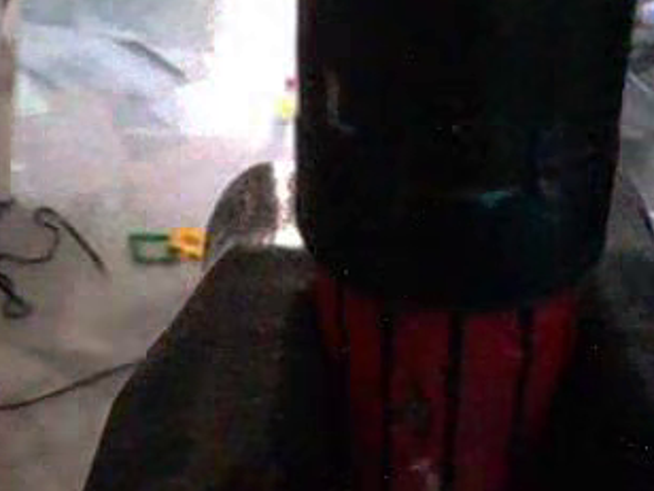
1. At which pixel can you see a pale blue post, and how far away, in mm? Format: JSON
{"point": null, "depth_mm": null}
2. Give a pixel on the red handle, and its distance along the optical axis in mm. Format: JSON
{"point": [440, 468], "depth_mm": 70}
